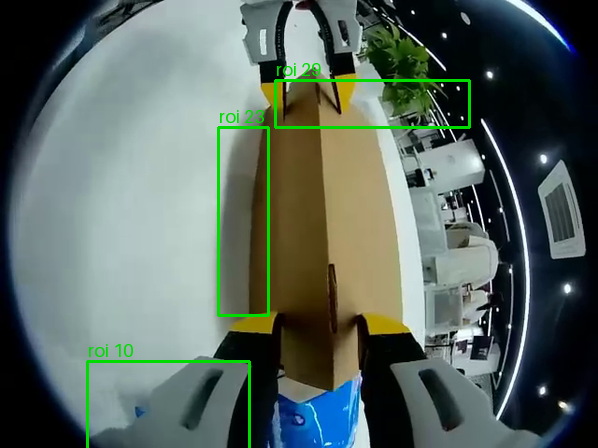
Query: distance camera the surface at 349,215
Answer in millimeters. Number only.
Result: 134
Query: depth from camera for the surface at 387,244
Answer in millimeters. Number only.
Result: 176
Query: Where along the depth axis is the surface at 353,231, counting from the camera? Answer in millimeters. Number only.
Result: 132
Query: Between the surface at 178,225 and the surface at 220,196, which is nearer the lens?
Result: surface at 178,225
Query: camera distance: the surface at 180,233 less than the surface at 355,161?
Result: Yes.
